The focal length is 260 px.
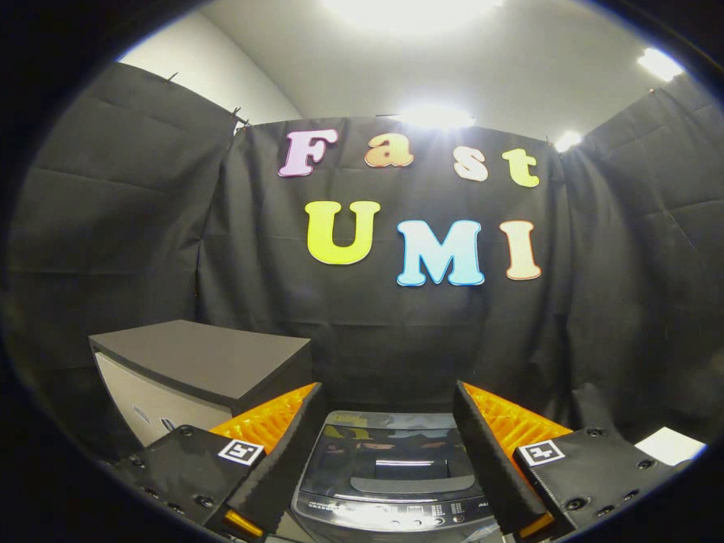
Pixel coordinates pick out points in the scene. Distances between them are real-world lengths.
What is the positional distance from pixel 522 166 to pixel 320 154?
100.4cm

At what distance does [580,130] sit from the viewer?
166.7 cm

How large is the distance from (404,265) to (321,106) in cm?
233.4

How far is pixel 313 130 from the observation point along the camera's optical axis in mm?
1178

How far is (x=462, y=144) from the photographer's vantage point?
111.3cm

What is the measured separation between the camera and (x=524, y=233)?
0.995 m

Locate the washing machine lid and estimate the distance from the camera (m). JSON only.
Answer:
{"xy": [389, 467], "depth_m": 0.351}

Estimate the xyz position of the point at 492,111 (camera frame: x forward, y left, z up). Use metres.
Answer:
(1.921, -1.208, 1.858)

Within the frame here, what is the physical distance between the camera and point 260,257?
1.066m

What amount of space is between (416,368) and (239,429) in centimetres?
98.2

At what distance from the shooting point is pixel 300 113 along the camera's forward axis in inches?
90.86

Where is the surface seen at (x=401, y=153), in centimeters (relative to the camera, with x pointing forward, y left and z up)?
(113.2, -17.2, 64.3)

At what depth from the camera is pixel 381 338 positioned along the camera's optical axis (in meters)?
0.997

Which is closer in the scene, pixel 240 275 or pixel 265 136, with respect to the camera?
pixel 240 275

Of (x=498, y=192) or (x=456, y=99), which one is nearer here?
(x=498, y=192)

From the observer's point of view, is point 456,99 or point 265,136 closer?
point 265,136

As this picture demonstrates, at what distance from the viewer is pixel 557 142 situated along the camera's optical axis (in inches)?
43.61

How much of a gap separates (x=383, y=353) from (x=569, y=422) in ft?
2.976
